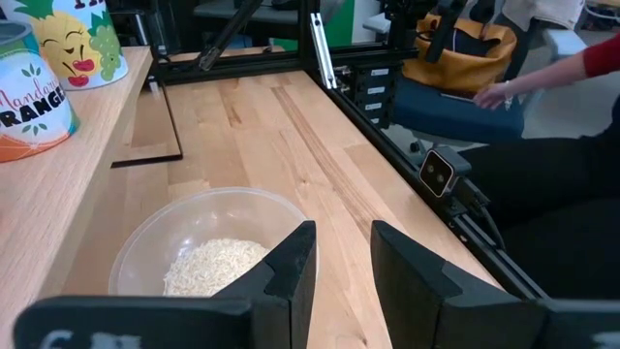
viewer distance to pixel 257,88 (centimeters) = 66.0
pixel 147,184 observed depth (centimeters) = 41.6
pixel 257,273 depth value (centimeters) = 6.8
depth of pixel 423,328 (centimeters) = 6.5
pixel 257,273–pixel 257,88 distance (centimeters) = 63.6
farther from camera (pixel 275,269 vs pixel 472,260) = pixel 472,260
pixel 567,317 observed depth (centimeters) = 3.5
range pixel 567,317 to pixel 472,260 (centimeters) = 34.8
